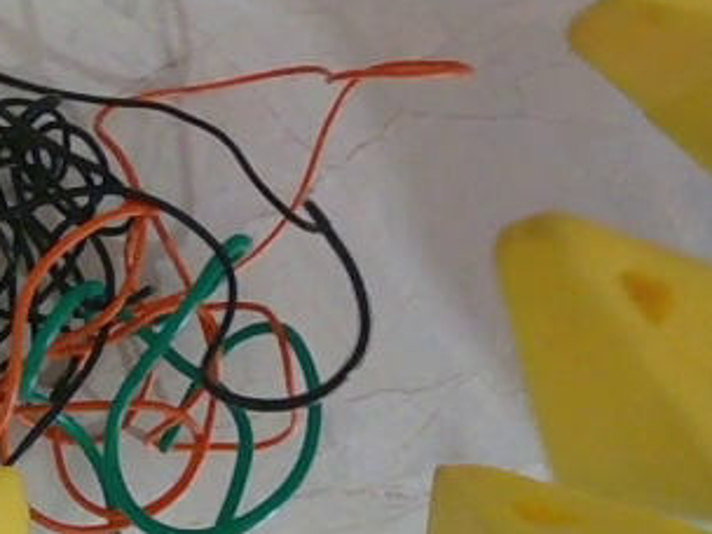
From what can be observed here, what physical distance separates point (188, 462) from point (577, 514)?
5.70 inches

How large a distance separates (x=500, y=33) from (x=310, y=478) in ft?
0.52

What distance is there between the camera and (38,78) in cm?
19.2

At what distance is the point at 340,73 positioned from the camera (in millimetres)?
256

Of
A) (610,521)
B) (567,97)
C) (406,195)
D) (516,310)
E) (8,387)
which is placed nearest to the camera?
(610,521)

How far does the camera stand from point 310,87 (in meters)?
0.25

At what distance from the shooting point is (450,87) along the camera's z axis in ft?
0.96

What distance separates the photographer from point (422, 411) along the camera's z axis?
284 millimetres

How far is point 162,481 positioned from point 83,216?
69mm

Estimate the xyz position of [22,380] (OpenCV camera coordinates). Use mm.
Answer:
(-65, 23, 177)

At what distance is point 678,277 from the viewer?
0.344 feet

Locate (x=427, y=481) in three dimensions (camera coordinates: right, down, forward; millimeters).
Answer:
(20, 63, 287)

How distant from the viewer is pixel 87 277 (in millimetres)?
197

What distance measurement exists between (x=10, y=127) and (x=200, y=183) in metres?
0.05

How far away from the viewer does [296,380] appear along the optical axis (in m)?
0.25

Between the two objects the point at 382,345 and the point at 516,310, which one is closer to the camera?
the point at 516,310

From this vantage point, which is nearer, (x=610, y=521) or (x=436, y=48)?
(x=610, y=521)
